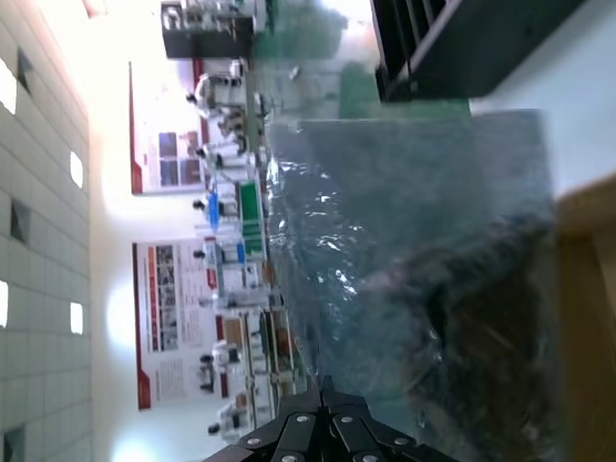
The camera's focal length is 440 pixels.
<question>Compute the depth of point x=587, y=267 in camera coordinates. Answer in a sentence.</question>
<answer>That's 0.47 metres.</answer>
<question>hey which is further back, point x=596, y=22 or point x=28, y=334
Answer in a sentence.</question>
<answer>Point x=28, y=334 is more distant.</answer>
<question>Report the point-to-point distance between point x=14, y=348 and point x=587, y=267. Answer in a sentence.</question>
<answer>It's about 5.65 metres.</answer>
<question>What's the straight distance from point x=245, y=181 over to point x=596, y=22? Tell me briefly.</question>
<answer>Around 6.90 metres, point to point.</answer>
